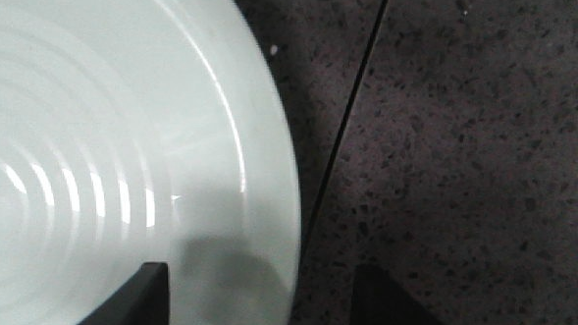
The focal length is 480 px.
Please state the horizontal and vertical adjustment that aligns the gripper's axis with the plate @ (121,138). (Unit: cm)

3.9 centimetres to the left, then 3.3 centimetres up

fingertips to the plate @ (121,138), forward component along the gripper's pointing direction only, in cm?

2.9 centimetres

